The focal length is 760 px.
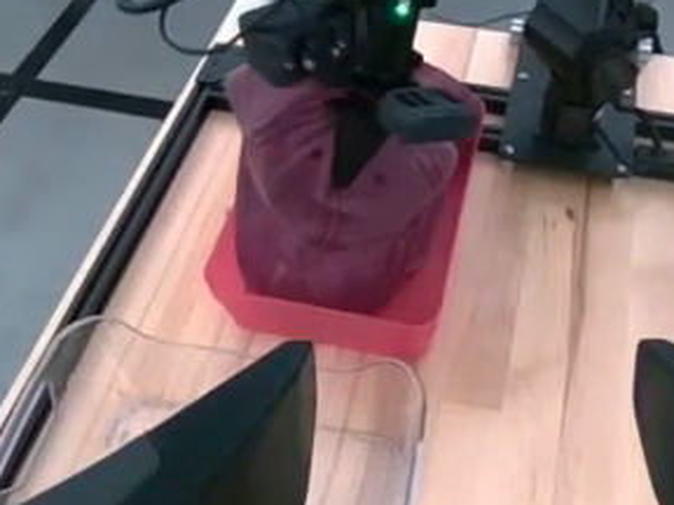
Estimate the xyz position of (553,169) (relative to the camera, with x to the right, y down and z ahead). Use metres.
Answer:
(0.215, -0.082, 0.732)

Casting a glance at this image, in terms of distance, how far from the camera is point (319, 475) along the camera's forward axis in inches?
22.36

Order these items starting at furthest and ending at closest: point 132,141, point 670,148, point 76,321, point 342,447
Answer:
point 132,141 → point 670,148 → point 76,321 → point 342,447

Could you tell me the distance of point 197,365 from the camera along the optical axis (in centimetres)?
62.9

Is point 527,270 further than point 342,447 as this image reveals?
Yes

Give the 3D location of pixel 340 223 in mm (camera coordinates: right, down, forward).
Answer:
(4, -21, 560)

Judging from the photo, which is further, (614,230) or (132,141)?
(132,141)

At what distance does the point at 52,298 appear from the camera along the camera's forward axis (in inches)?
67.94

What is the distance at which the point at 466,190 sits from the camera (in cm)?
70.2

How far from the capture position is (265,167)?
1.772 ft

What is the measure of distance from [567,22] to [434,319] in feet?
0.898

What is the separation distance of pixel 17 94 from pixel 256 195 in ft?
5.956

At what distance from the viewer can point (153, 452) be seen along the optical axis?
73mm

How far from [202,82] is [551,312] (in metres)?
0.432

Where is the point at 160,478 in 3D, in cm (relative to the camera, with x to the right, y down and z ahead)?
(-1.5, 2.0, 6.7)

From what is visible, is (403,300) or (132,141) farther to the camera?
(132,141)

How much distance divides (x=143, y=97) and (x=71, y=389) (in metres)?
1.613

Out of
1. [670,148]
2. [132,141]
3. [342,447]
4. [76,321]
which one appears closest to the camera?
[342,447]

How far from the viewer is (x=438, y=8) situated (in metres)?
2.285

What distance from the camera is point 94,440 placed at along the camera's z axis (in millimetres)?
598

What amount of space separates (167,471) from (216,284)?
539 mm

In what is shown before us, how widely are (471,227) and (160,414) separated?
31.5cm

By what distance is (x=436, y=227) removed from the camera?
24.85 inches
